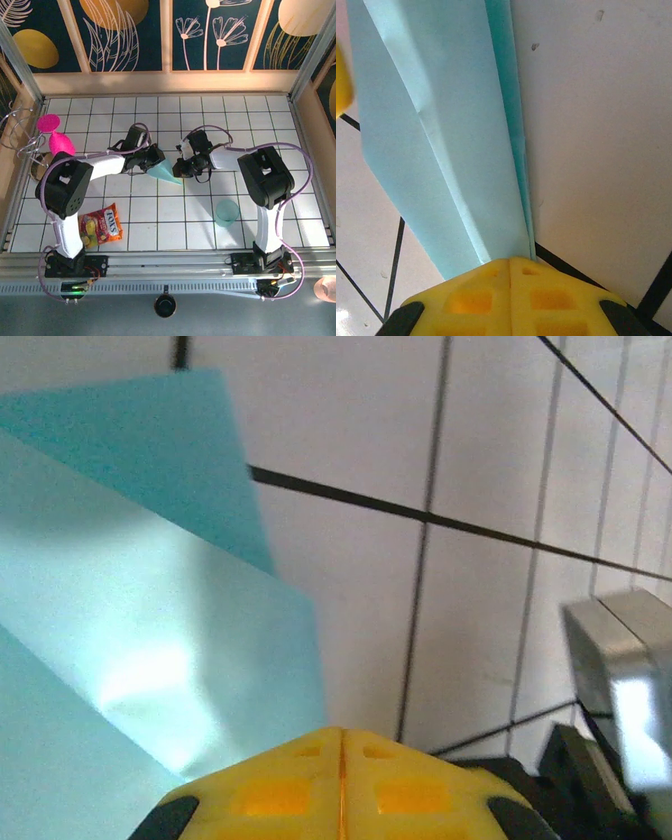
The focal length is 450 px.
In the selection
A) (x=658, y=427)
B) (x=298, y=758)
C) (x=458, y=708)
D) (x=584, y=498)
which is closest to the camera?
(x=298, y=758)

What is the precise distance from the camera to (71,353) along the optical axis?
0.09 metres

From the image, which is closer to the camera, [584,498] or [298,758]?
[298,758]

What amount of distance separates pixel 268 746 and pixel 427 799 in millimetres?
69

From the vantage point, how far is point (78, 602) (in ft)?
0.30

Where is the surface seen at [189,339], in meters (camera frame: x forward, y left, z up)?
(0.102, 0.034, 0.058)

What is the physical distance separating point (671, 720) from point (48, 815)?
0.454 ft

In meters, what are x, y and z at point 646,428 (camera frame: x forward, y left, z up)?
(0.353, -0.249, 0.128)

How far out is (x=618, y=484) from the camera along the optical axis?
32.2 centimetres

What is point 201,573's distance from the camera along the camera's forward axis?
0.11 meters

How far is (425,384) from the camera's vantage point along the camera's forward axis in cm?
16.1

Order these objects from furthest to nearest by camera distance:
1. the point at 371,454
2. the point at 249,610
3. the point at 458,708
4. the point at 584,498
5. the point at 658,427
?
the point at 658,427, the point at 584,498, the point at 458,708, the point at 371,454, the point at 249,610

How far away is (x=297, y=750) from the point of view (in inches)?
3.15

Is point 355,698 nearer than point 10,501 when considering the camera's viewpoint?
No

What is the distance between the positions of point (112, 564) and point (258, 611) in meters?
0.04

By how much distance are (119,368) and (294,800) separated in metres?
0.09

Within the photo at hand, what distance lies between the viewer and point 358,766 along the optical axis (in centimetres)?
7.3

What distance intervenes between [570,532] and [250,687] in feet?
0.76

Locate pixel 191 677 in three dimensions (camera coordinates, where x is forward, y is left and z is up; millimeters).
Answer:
(108, 35, -22)

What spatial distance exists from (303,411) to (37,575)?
79 millimetres

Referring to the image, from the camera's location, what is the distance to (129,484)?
0.317 ft

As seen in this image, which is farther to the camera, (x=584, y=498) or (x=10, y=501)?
(x=584, y=498)

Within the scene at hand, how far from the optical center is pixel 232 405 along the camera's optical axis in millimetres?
111
